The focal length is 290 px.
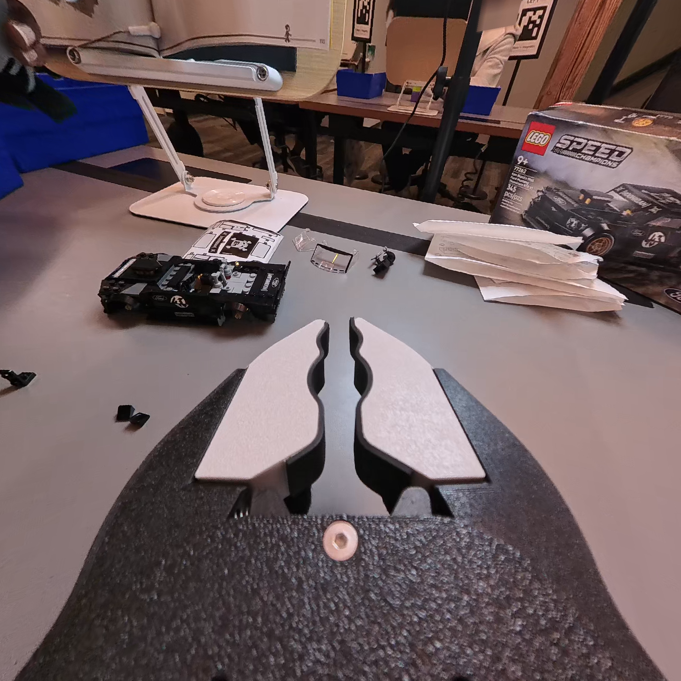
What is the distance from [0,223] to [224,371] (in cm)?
40.4

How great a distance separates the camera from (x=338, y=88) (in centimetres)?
155.4

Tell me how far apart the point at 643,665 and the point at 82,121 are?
84.0 centimetres

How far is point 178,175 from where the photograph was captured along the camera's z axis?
43.4cm

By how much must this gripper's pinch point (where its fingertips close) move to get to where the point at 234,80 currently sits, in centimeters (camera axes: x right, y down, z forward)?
(-10.8, -25.6, 14.6)

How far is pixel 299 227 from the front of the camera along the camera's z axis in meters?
0.404

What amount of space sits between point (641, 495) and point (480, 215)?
428 millimetres

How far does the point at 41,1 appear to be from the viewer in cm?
26.7

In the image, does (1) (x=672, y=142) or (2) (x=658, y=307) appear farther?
(2) (x=658, y=307)

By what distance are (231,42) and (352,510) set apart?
1.245 ft

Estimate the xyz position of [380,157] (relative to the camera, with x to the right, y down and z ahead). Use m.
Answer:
(0.446, -2.068, 3.225)

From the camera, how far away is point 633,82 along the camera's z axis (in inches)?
149.35

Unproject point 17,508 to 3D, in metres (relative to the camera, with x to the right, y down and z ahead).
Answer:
(-0.172, 0.089, 0.152)

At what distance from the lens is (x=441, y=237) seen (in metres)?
0.393

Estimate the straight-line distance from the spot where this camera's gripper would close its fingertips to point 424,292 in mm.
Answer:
198

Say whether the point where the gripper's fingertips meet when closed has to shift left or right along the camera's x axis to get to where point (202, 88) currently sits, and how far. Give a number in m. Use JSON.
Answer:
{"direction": "left", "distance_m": 0.150}

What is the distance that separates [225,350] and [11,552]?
0.151 meters

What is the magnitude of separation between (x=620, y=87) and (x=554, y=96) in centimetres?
382.2

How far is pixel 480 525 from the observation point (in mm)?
55

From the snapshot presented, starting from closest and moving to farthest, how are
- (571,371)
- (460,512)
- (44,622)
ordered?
(460,512)
(44,622)
(571,371)

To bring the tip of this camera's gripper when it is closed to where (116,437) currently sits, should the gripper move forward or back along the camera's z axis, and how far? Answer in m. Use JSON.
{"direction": "forward", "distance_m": 0.038}

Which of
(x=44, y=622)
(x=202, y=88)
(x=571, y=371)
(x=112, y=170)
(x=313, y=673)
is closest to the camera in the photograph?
(x=313, y=673)

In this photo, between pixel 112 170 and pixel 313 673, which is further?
pixel 112 170

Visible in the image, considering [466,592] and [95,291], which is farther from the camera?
[95,291]

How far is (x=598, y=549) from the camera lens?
0.508ft

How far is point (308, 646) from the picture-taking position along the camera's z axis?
0.128ft

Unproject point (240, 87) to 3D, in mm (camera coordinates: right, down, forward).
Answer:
(-104, -263, 297)
